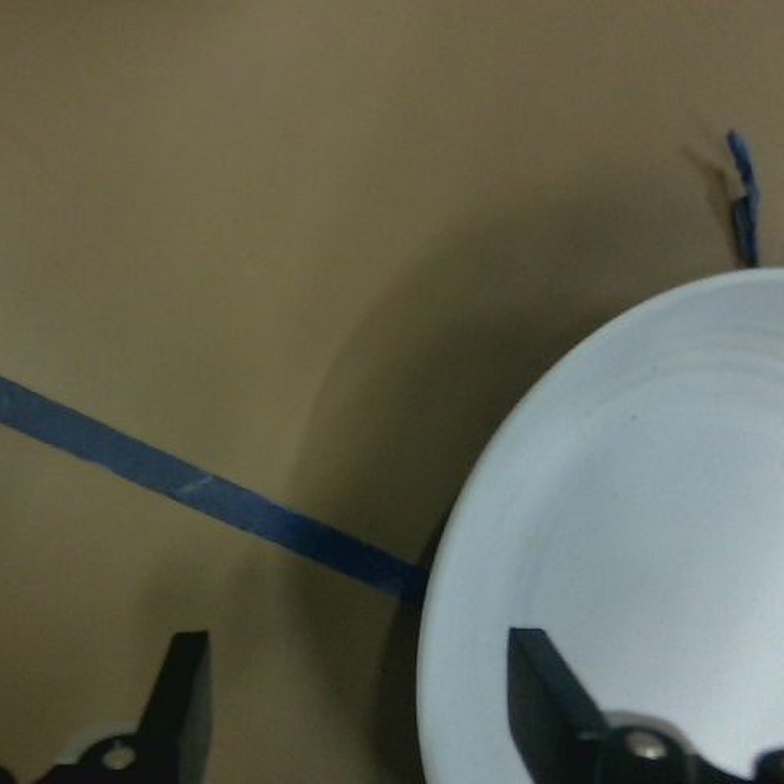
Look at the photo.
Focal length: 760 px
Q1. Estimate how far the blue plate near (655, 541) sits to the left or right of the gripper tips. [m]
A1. Right 0.092 meters

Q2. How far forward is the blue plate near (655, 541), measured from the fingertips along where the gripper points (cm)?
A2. ~6.4 centimeters

